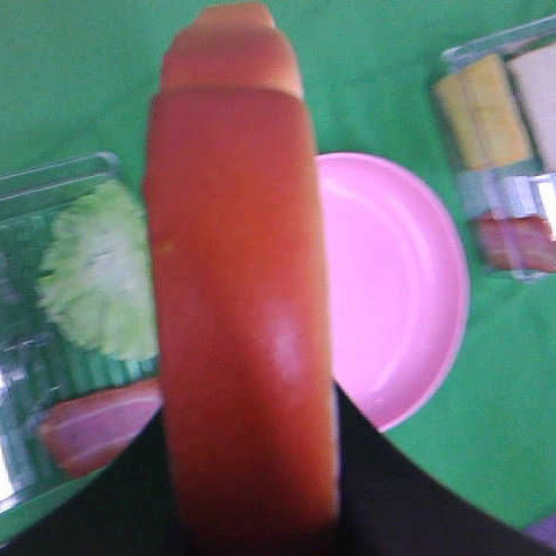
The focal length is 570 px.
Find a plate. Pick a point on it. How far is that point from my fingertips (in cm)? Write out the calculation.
Where the fingertips would meet: pixel (251, 402), depth ≈ 12.1 cm
Plate: pixel (399, 280), depth ≈ 45.0 cm
Forward = object depth - fingertip depth = 45.0 - 12.1 = 32.9 cm
Right of the fingertips ≈ 11.6 cm
Down from the fingertips ≈ -0.9 cm
Straight-line distance = sqrt(forward^2 + right^2 + down^2) = sqrt(32.9^2 + 11.6^2 + (-0.9)^2) = 34.9 cm
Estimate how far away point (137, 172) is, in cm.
40.1
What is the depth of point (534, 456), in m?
0.504
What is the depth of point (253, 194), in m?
0.060
